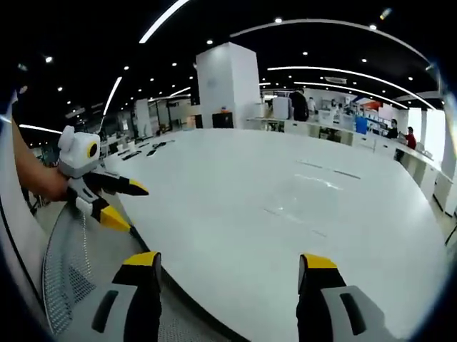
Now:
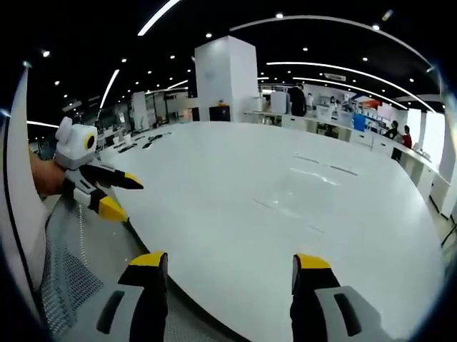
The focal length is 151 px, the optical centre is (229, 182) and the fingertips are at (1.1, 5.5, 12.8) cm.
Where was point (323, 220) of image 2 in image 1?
[327, 224]
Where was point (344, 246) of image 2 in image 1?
[348, 248]
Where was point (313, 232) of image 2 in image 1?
[317, 235]
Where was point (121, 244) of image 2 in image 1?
[126, 251]
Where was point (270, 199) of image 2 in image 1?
[274, 205]
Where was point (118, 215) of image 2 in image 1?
[119, 225]
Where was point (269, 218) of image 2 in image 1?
[273, 223]
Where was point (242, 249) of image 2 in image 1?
[246, 254]
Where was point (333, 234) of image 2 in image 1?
[337, 237]
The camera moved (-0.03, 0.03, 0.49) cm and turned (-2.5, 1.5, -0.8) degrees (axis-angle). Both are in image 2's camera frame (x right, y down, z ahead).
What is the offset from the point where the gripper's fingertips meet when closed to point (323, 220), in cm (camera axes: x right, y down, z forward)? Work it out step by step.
Match in image 1: (327, 224)
Lens distortion: too large to triangulate
Depth ≈ 25.9 cm
Right of the camera ≈ 19.3 cm
Down from the camera ≈ 7.8 cm
From the fingertips = (right, down, depth) − fingertips = (19.3, 7.8, 25.9) − (1.1, 5.5, 12.8) = (18.2, 2.3, 13.1) cm
Between the fingers? no
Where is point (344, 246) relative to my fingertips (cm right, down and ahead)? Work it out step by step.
Match in image 1: (348, 248)
Lens distortion: too large to triangulate
Depth ≈ 19.4 cm
Right of the camera ≈ 20.8 cm
Down from the camera ≈ 11.6 cm
From the fingertips = (right, down, depth) − fingertips = (20.8, 11.6, 19.4) − (1.1, 5.5, 12.8) = (19.7, 6.1, 6.6) cm
Between the fingers? no
